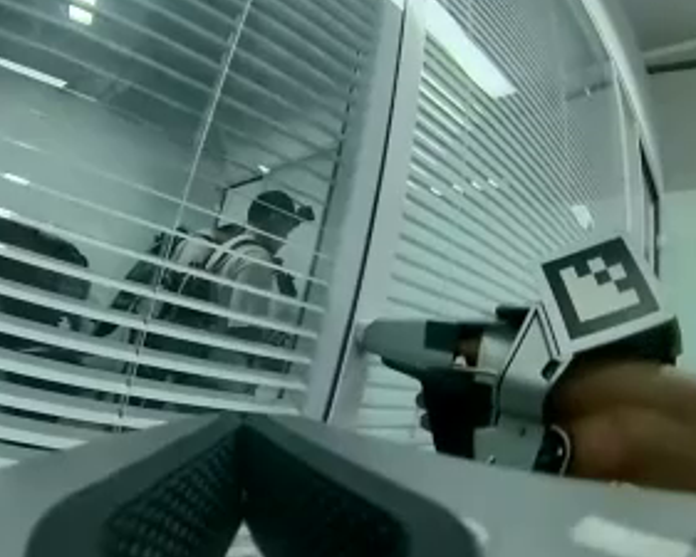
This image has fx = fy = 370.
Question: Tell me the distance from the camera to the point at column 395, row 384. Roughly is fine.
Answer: around 16in

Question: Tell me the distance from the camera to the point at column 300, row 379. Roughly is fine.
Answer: around 12in

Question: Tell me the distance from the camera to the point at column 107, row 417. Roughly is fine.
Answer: around 8in

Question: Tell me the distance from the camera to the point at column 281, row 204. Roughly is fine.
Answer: around 12in

